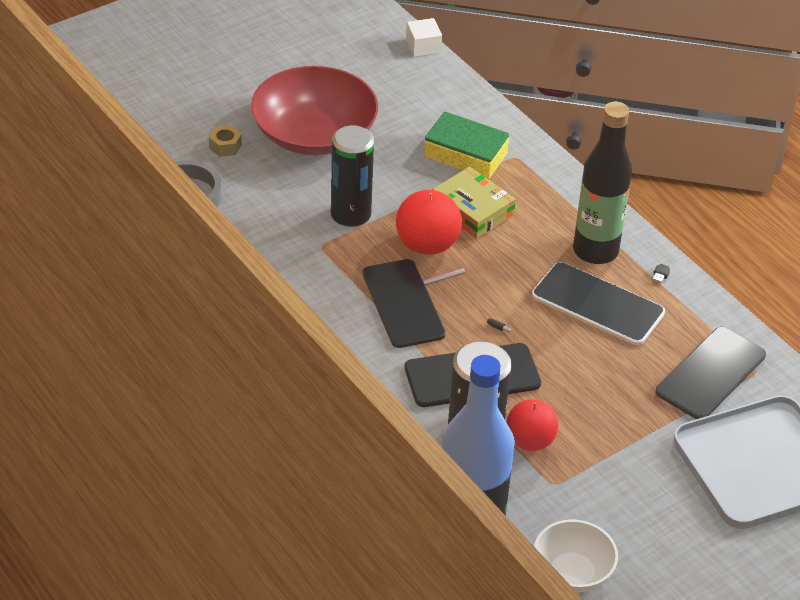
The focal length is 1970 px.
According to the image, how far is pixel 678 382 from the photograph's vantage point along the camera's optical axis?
7.771ft

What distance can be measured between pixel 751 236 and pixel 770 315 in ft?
0.644

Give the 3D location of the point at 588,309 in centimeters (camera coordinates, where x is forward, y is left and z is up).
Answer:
(245.1, -23.5, -1.2)

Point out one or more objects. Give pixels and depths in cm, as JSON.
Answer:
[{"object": "phone", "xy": [710, 373], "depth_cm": 238.1}]

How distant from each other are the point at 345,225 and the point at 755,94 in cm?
113.1

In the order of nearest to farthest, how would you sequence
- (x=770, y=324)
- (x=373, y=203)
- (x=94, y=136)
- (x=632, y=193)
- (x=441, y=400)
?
(x=94, y=136) → (x=441, y=400) → (x=373, y=203) → (x=770, y=324) → (x=632, y=193)

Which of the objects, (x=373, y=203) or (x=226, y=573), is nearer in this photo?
(x=226, y=573)

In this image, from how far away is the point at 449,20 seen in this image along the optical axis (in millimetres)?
3412

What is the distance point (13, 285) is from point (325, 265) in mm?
391

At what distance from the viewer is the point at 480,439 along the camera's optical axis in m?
2.016

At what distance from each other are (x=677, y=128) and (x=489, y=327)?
1158 millimetres

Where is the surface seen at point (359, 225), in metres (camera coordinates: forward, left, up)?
(2.549, 0.053, 0.097)

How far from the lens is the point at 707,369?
2.386 meters

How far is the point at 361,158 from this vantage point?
2468 mm

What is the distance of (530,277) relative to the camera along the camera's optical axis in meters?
2.500

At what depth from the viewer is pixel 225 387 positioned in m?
1.969

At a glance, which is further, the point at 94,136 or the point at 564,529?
the point at 564,529

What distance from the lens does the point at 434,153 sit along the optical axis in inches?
104.03
